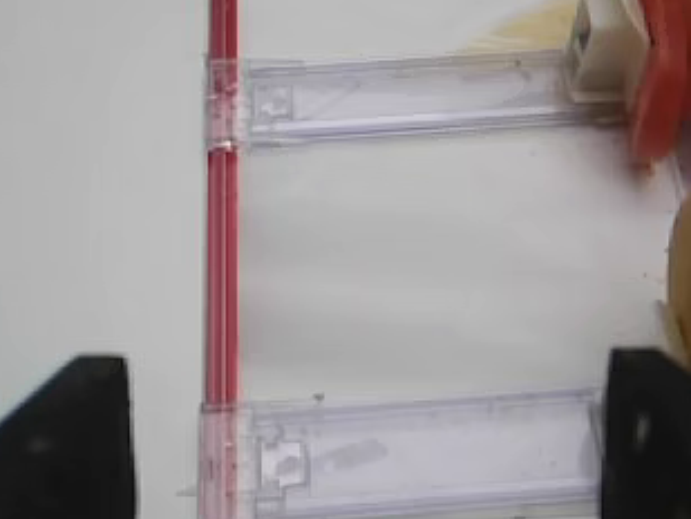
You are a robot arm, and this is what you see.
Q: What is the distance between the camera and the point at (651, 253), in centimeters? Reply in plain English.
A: The camera is separated from the point at (651, 253) by 36.8 cm.
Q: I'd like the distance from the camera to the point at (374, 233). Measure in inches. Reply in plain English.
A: Measured from the camera, the point at (374, 233) is 14.8 in away.
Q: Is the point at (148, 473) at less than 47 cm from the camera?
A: Yes
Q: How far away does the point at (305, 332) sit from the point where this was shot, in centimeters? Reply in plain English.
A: The estimated depth of the point at (305, 332) from the camera is 35.8 cm.
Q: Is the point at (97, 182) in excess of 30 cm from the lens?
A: Yes
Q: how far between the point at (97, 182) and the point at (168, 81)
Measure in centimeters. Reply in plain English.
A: distance from the point at (97, 182) to the point at (168, 81) is roughly 5.0 cm
